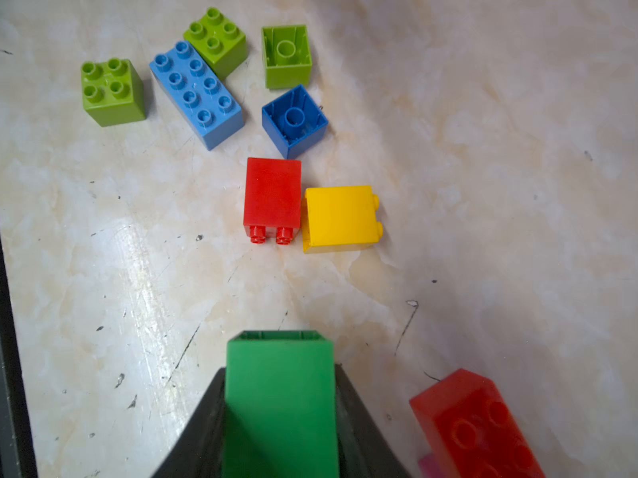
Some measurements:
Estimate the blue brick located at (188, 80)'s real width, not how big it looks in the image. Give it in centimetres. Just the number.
3.1

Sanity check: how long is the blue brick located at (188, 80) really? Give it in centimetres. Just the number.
6.7

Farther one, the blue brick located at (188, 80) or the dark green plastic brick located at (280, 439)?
blue brick

